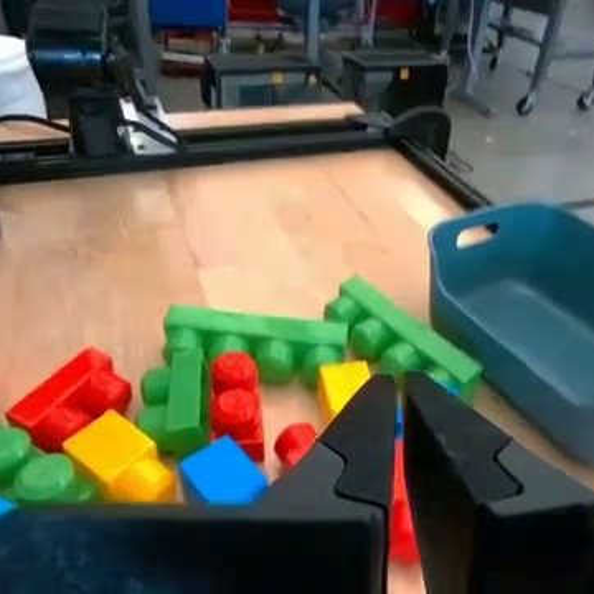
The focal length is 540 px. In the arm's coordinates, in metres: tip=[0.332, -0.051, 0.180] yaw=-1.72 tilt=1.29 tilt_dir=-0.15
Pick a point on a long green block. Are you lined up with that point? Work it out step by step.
Long green block: at (395, 340)
Spot straight below the gripper: below the image
Gap right in the image ≈ 0.026 m
Gap up in the image ≈ 0.210 m
Image right, in the arm's axes = (cos(yaw), sin(yaw)) = (cos(-1.72), sin(-1.72)) = (-0.149, -0.989)
Image up, in the arm's axes = (-sin(yaw), cos(yaw)) = (0.989, -0.149)
Move = gap right × image right + gap up × image up = 0.026 × (-0.149, -0.989) + 0.210 × (0.989, -0.149) = (0.204, -0.057) m
New position = tip + move = (0.332, -0.051) + (0.204, -0.057) = (0.536, -0.108) m
Length of the move = √(0.204² + (-0.057)²) = 0.212 m
Lined up (within 0.02 m)? 0.212 ≥ 0.02, so no
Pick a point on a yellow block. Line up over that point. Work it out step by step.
Yellow block: at (113, 451)
Spot straight below the gripper: below the image
Gap right in the image ≈ -0.130 m
Gap up in the image ≈ 0.100 m
Image right, in the arm's axes = (cos(yaw), sin(yaw)) = (cos(-1.72), sin(-1.72)) = (-0.149, -0.989)
Image up, in the arm's axes = (-sin(yaw), cos(yaw)) = (0.989, -0.149)
Move = gap right × image right + gap up × image up = -0.130 × (-0.149, -0.989) + 0.100 × (0.989, -0.149) = (0.118, 0.114) m
New position = tip + move = (0.332, -0.051) + (0.118, 0.114) = (0.450, 0.063) m
Length of the move = √(0.118² + 0.114²) = 0.164 m
Lined up before moving (within 0.02 m)? 0.164 ≥ 0.02, so no
